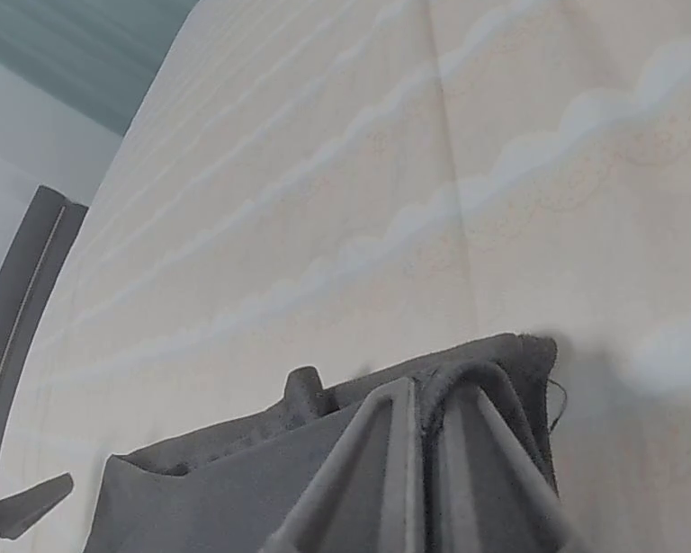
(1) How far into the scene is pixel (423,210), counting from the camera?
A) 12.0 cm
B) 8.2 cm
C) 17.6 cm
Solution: C
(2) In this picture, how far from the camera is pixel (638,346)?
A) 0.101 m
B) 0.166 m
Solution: A
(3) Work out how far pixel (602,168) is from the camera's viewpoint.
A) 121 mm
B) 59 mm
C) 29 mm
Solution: A
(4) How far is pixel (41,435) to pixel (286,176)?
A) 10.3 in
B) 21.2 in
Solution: B
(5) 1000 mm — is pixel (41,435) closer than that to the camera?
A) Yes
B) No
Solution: A
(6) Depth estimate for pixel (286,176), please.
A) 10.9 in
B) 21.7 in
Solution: A
